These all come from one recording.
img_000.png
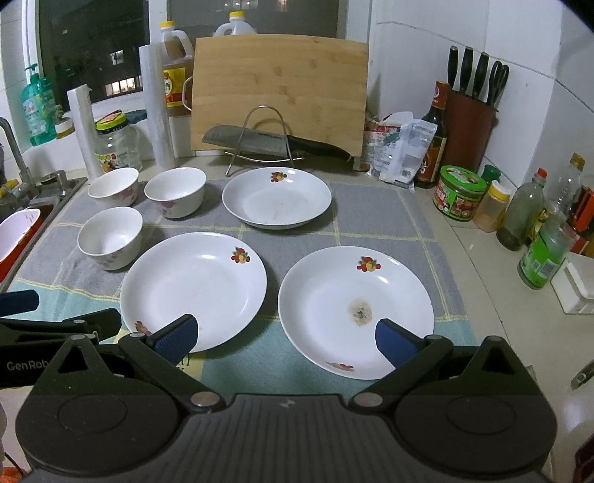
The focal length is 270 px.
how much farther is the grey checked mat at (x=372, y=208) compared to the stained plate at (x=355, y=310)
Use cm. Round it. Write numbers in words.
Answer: Sixteen centimetres.
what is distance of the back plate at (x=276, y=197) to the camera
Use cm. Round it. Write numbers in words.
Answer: Forty-eight centimetres.
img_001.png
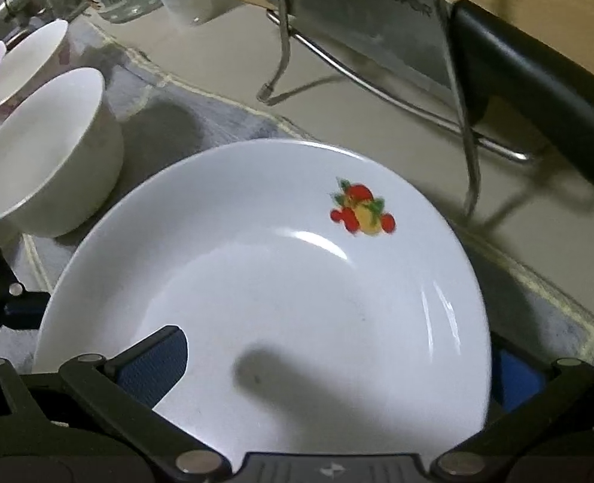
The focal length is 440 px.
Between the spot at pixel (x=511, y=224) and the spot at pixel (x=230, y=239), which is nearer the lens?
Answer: The spot at pixel (x=511, y=224).
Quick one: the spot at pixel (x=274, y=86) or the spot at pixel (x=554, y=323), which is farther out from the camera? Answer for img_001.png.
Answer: The spot at pixel (x=274, y=86).
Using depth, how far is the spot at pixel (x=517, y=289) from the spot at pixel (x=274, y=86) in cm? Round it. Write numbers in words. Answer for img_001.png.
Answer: Eighteen centimetres.
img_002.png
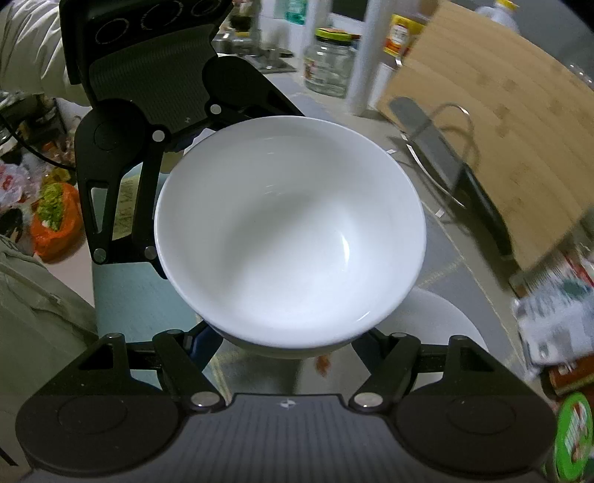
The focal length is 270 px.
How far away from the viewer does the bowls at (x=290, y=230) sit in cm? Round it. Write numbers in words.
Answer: Fourteen centimetres.
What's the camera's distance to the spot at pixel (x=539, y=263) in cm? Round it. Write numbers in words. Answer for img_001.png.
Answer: Fifteen centimetres.
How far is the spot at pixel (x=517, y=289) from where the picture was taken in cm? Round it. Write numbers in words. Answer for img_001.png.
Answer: Fifteen centimetres.
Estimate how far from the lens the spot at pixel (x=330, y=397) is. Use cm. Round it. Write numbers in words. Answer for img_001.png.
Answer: Fifteen centimetres.
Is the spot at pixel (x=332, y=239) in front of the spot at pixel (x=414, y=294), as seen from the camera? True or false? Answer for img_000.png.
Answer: False.
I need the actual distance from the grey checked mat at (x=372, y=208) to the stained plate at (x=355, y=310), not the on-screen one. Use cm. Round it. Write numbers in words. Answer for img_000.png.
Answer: Twenty-three centimetres.
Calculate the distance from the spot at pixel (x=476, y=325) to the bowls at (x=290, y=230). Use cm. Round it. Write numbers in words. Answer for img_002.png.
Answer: Twenty-six centimetres.
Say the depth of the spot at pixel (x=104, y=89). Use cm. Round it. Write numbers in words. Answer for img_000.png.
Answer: Fifty-seven centimetres.
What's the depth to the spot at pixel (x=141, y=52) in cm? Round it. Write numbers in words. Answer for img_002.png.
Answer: Ten centimetres.
